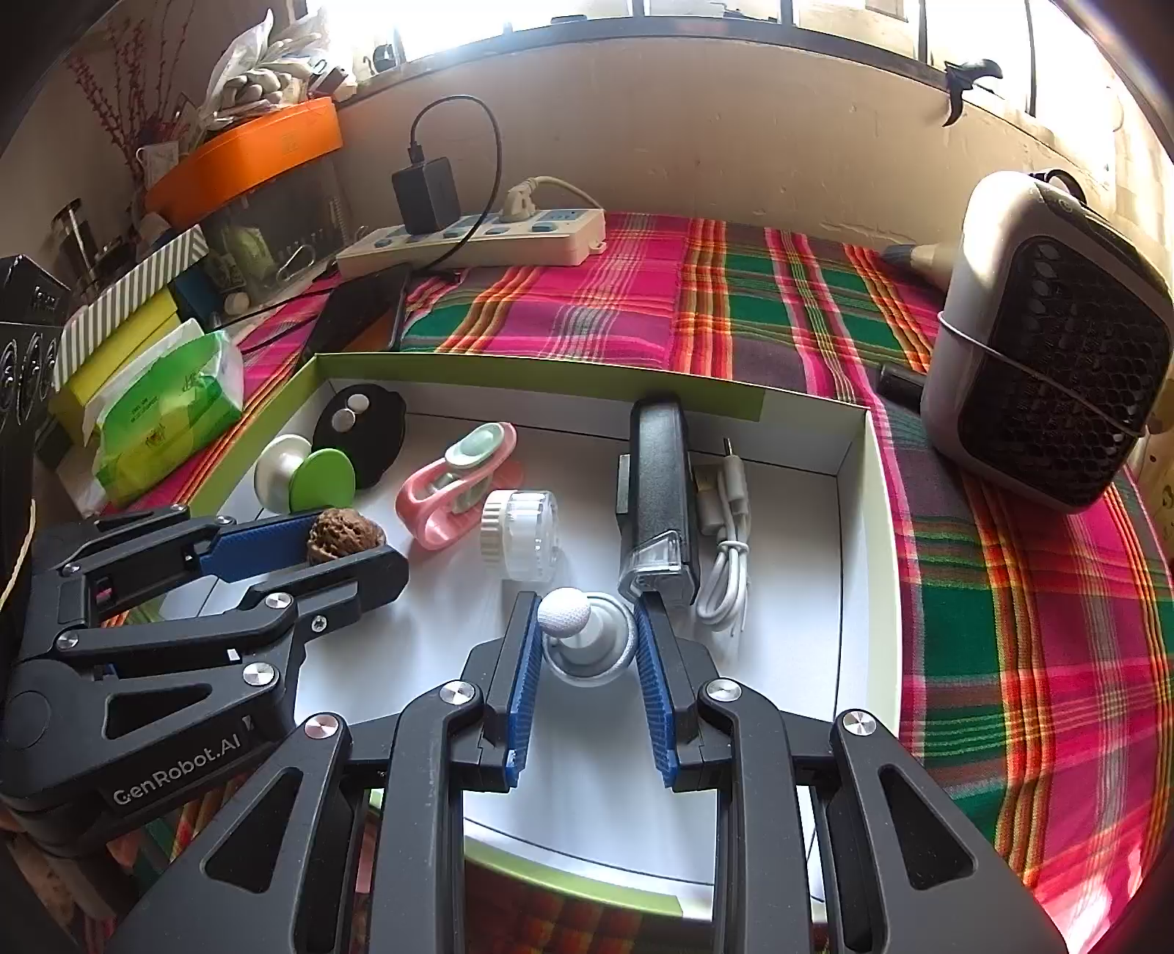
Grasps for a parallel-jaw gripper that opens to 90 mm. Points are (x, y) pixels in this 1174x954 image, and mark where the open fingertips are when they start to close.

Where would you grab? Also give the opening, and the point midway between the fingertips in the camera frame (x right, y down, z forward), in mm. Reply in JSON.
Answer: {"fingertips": [[467, 553], [593, 556]], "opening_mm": 41, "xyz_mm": [-18, 20, 139]}

